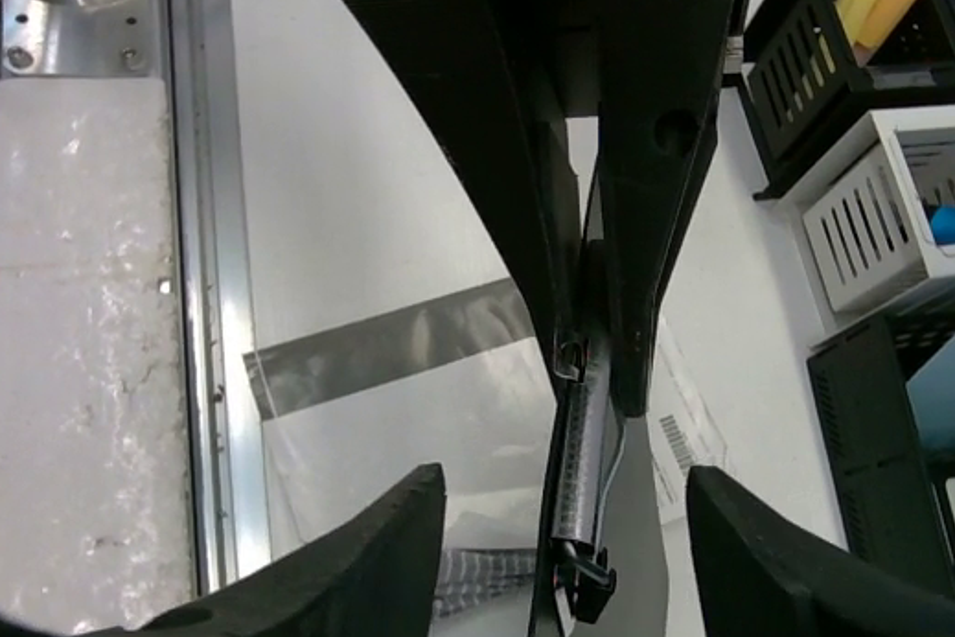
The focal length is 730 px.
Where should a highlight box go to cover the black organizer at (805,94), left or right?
Right
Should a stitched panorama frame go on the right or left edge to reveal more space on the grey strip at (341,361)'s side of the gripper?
Left
